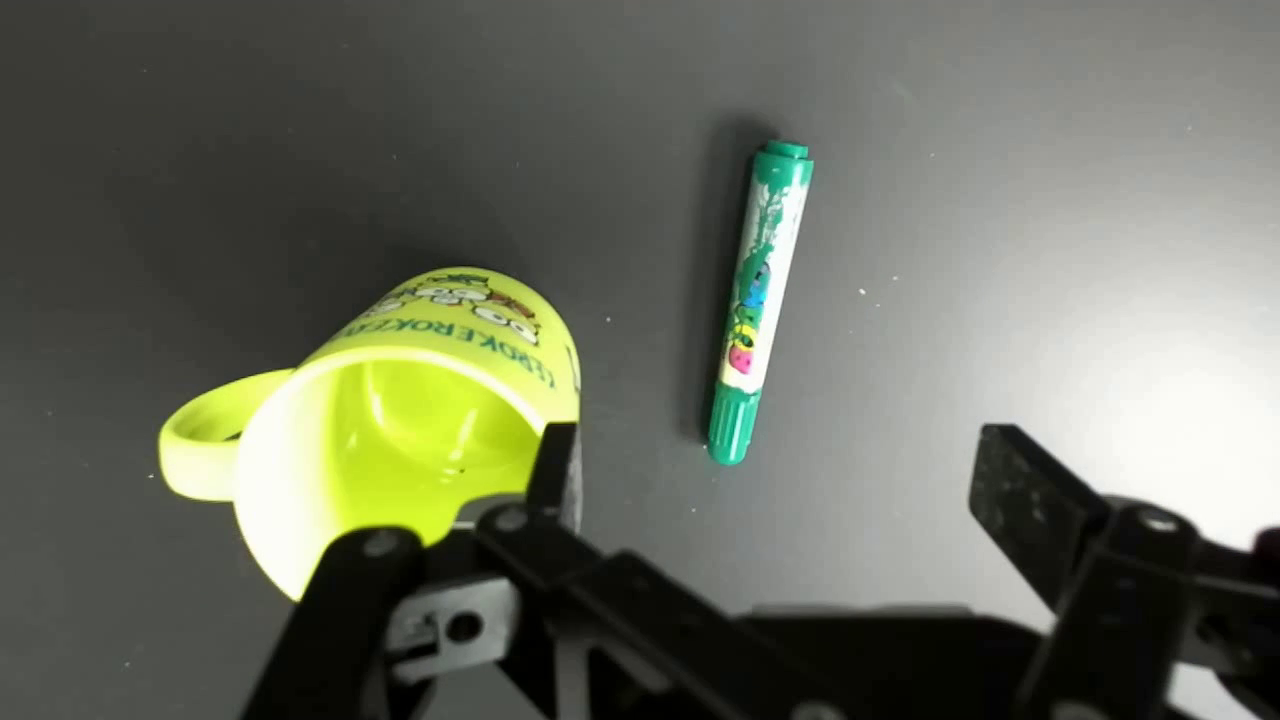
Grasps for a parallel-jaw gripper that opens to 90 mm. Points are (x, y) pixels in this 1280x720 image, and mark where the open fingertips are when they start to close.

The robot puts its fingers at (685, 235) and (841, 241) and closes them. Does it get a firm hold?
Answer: Yes

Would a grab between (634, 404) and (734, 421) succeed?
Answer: No

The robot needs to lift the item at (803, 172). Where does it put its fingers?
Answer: [[696, 302], [800, 315]]

